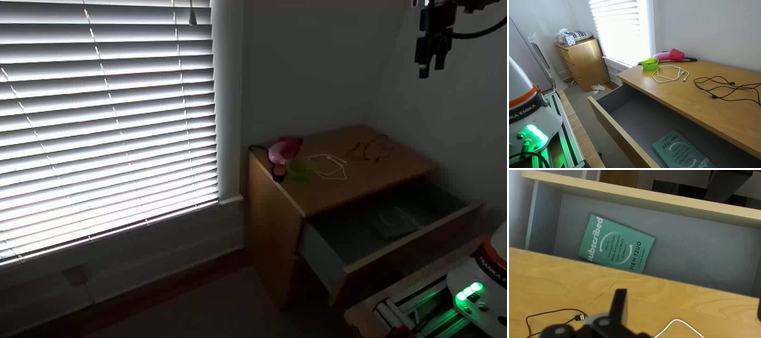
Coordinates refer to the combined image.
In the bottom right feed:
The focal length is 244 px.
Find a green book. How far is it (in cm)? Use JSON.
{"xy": [617, 244], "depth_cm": 84.1}
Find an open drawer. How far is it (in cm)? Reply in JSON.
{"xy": [663, 198], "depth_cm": 66.6}
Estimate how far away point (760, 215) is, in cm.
63.6
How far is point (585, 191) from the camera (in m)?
0.742
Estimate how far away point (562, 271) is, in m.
0.667
